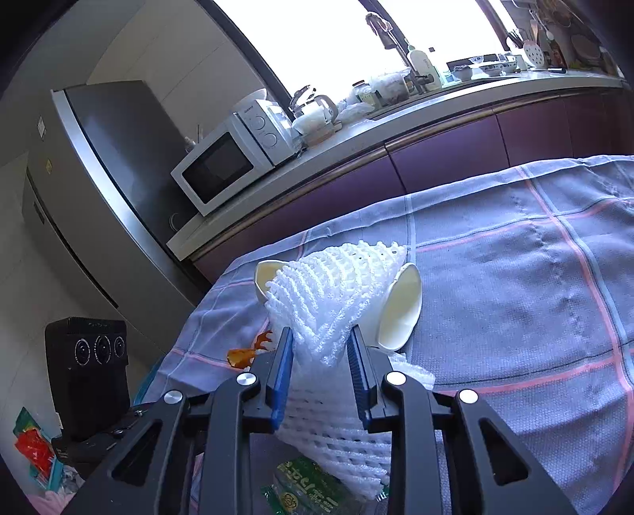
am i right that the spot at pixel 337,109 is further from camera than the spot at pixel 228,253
yes
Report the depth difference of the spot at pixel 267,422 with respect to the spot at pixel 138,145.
-64.6 centimeters
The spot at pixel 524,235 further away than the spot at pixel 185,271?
no
